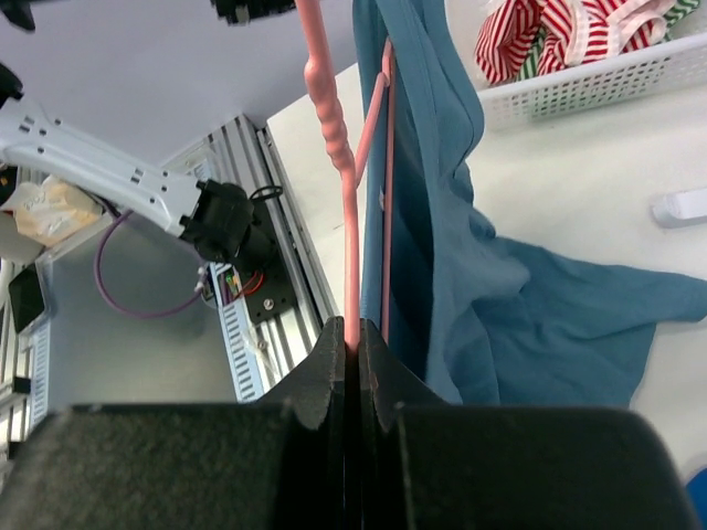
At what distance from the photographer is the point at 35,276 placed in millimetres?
811

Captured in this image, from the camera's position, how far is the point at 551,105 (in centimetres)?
50.2

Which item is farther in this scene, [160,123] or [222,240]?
[160,123]

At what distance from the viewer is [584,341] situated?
1.375 feet

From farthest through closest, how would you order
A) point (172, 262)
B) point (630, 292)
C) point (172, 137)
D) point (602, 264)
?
point (172, 137) > point (172, 262) > point (602, 264) > point (630, 292)

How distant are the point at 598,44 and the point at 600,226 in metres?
0.190

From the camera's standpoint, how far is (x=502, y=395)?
419mm

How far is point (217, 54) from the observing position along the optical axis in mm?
680

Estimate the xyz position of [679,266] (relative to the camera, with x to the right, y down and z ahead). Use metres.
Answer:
(0.316, -0.003, 0.419)

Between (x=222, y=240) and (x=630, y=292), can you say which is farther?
(x=222, y=240)

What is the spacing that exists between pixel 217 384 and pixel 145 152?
0.458 metres

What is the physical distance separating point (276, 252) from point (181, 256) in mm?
187

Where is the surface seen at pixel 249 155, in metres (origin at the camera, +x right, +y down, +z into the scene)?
(-0.182, -0.192, 0.724)

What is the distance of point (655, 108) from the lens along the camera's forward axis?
1.615ft

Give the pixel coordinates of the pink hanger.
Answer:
[350,221]

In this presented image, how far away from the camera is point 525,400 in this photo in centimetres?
41.0

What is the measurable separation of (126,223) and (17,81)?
38.4 centimetres

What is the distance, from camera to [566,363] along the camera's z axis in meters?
0.413
